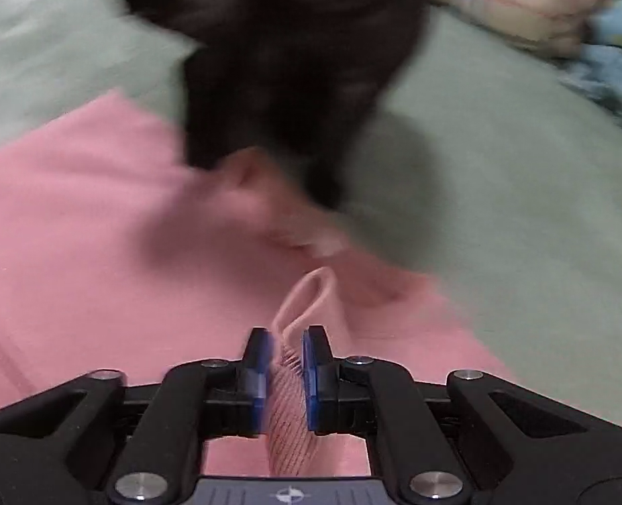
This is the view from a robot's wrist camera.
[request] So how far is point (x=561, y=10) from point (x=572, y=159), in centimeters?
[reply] approx. 50.4 centimeters
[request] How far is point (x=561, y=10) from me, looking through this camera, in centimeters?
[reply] approx. 87.2 centimeters
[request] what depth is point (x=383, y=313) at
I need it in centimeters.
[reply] approx. 30.7 centimeters
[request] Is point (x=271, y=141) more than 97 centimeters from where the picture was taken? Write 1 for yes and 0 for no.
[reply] 0
